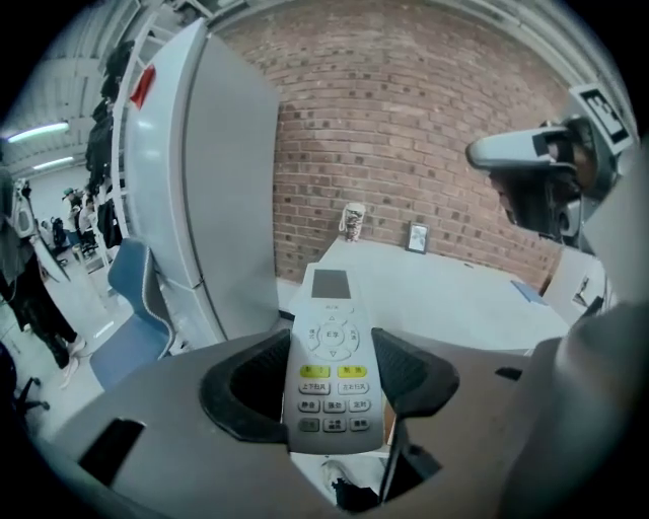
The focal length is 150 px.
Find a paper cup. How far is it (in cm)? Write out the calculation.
Position in the image: (351, 221)
Edges: (347, 239), (356, 203)
Span in the image = sqrt((356 - 347)**2 + (239 - 203)**2) = 37 px
True span ~ 17.2 cm
Distance from the camera = focal length * true span / span in the image = 150 * 17.2 / 37 = 69.7 cm
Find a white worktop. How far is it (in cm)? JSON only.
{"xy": [446, 295], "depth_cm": 42.8}
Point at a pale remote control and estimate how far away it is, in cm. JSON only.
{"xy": [330, 303], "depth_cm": 10.7}
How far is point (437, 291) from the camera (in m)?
0.447
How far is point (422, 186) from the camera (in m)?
0.631
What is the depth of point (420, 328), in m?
0.323
